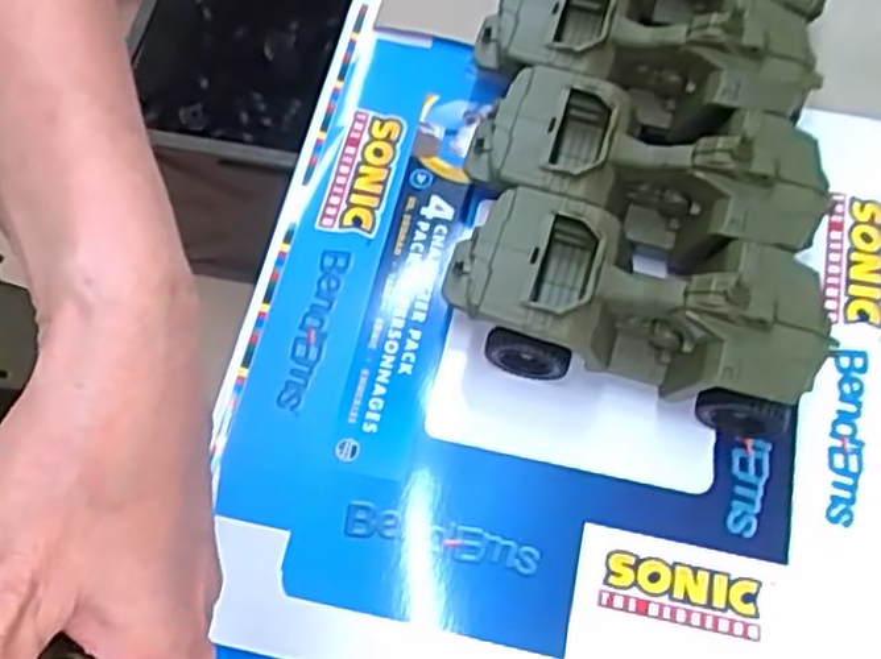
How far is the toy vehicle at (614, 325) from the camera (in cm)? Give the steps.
Edges: (451, 262), (829, 355)
Real size: about 20.2 cm
Size in pixels = sqrt((829 - 451)^2 + (355 - 262)^2) = 389 px
Focal length: about 900 px
Depth = focal length * real size / size in pixels = 900 * 20.2 / 389 = 46.7 cm
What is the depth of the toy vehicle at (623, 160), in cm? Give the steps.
Edges: (476, 130), (828, 202)
Real size: about 20.0 cm
Size in pixels = sqrt((828 - 476)^2 + (202 - 130)^2) = 359 px
Depth = focal length * real size / size in pixels = 900 * 20.0 / 359 = 50.1 cm
